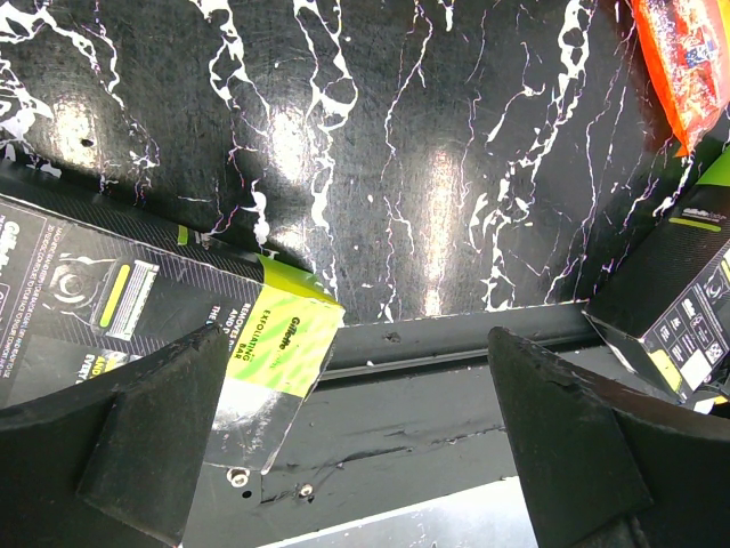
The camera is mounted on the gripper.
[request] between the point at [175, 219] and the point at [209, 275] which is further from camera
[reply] the point at [175, 219]
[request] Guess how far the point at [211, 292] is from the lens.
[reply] 19.1 cm
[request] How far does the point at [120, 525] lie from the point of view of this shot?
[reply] 8.3 cm
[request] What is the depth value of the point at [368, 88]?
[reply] 23.8 cm
